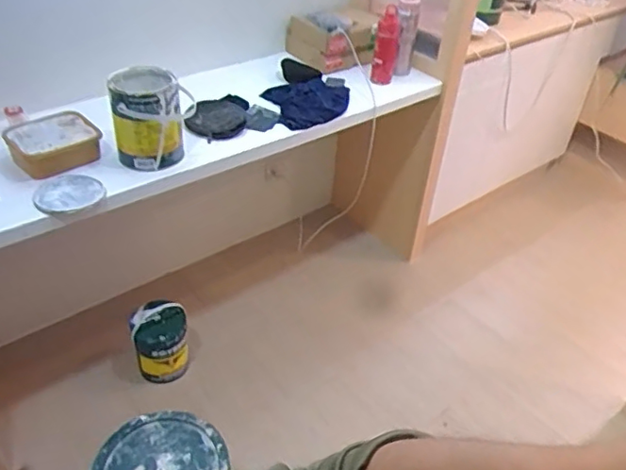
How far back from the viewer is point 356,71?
6.719 feet

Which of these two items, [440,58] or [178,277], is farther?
[178,277]

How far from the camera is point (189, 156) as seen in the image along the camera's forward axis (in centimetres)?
152.3

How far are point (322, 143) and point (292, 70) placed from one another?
415 millimetres

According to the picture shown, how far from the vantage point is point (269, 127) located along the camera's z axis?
165.8 cm

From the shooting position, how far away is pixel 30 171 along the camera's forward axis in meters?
1.397

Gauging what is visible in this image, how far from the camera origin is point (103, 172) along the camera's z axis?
1.408m

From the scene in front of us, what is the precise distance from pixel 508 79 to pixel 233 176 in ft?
3.810

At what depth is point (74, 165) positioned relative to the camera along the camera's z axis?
143.5 cm

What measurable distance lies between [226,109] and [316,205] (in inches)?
41.19

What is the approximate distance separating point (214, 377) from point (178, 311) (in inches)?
10.19

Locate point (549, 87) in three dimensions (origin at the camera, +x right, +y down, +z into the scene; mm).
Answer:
(1015, -634, 2502)

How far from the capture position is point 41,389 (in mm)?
1895

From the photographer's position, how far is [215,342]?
76.97 inches

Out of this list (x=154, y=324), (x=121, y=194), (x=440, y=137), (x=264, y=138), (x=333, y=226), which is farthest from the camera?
(x=333, y=226)

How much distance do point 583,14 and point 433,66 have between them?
0.969 meters

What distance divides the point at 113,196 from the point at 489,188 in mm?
1994

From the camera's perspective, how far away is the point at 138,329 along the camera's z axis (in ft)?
5.839

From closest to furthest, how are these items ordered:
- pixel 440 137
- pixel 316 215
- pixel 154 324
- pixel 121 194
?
pixel 121 194, pixel 154 324, pixel 440 137, pixel 316 215

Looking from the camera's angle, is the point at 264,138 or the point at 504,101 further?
the point at 504,101

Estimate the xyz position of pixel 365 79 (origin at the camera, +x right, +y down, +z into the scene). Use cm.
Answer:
(17.1, -50.7, 190.1)

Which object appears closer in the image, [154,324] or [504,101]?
[154,324]

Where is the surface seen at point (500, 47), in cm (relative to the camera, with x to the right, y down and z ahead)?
(69.4, -69.4, 215.9)
